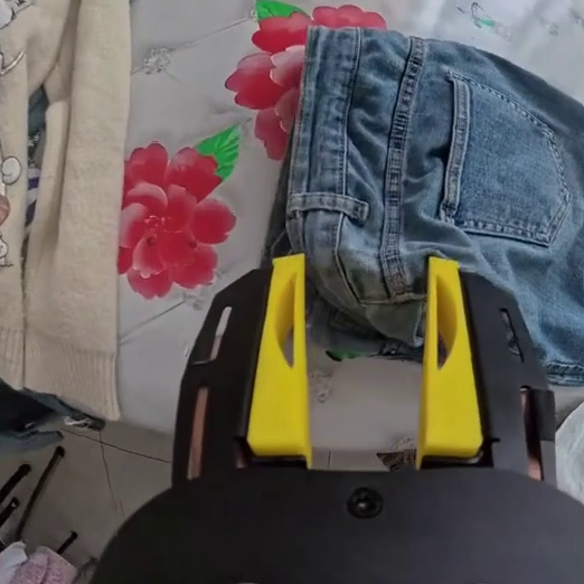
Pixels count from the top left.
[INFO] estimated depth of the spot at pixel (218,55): 9.6 inches
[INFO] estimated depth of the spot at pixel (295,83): 9.5 inches
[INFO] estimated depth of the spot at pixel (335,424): 10.0 inches
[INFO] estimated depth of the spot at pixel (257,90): 9.6 inches
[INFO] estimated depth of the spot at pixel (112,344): 9.4 inches
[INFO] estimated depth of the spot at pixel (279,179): 9.6 inches
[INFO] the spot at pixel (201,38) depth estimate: 9.5 inches
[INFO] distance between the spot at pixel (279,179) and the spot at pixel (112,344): 7.4 inches
